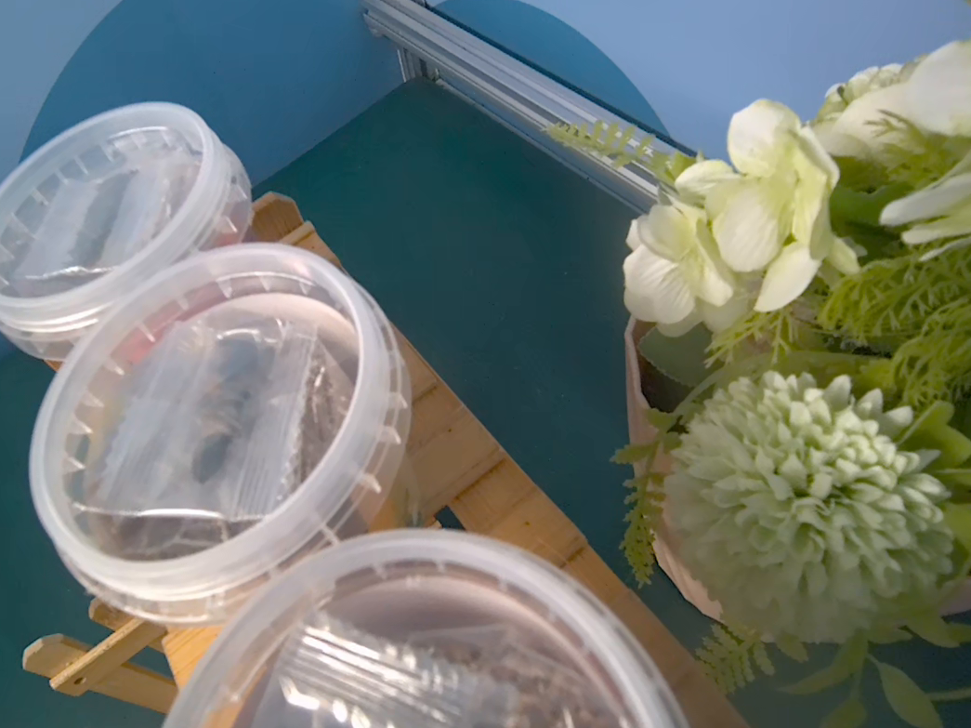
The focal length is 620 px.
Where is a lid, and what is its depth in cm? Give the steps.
Location: (219, 436)
Edge pixels: (51, 535), (387, 323)
Size in the image = √((387 − 51)² + (535 − 323)²) = 397 px
Physical size ≈ 6.5 cm
Depth = focal length × physical size ÷ size in the image = 620 × 6.5 ÷ 397 = 10.2 cm
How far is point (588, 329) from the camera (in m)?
0.518
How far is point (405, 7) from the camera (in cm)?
65.7
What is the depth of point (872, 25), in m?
0.348
